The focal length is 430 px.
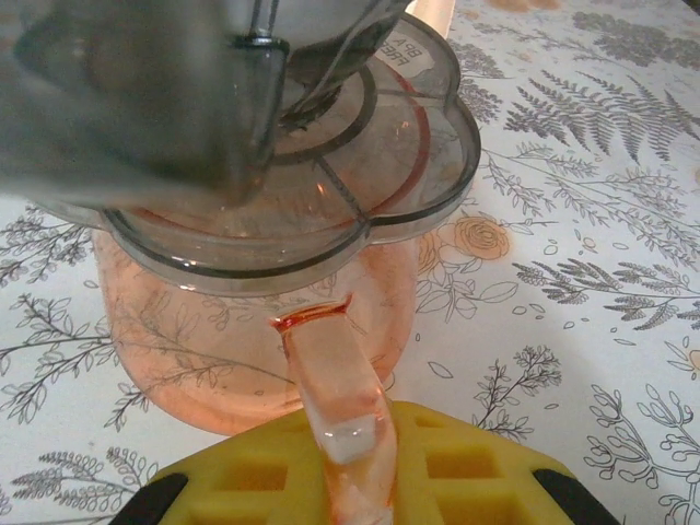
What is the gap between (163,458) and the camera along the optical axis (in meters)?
0.129

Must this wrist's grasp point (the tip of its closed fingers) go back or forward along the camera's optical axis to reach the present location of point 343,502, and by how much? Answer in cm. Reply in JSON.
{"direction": "back", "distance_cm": 2.1}

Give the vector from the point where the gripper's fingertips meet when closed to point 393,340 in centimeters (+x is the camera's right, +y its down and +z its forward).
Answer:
(1.4, -0.6, 6.8)

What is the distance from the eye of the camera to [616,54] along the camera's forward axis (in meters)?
0.343

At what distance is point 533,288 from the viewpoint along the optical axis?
0.616 feet

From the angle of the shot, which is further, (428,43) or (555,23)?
(555,23)

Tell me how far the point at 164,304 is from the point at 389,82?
107 millimetres

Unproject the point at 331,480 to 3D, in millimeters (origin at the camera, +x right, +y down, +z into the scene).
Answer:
(-4, 38, 73)

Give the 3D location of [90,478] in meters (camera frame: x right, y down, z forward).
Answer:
(-0.077, 0.063, 0.123)

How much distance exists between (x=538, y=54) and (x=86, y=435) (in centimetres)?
36.3

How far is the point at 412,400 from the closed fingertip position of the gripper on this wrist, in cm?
6.2

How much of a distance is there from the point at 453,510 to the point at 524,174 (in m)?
0.211

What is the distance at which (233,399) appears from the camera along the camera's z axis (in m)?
0.138

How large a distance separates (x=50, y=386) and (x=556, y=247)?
0.696ft

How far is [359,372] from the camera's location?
0.260 ft

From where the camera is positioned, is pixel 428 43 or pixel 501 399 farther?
pixel 501 399

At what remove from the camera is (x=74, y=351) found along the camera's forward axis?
0.144 m

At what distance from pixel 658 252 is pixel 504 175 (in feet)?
0.279

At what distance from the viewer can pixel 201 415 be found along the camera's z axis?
0.137 m

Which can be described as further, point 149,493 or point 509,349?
point 509,349

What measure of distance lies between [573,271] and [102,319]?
19.8cm

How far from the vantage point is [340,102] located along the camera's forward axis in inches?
4.16

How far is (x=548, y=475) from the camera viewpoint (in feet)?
0.202

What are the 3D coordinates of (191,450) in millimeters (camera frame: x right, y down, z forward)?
(-50, 58, 131)

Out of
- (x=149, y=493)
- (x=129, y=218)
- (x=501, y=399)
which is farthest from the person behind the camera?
(x=501, y=399)

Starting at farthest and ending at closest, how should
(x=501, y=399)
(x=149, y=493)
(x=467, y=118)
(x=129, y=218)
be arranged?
(x=501, y=399)
(x=467, y=118)
(x=129, y=218)
(x=149, y=493)

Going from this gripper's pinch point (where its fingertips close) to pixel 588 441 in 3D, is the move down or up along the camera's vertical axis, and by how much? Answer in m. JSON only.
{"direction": "down", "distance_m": 0.028}
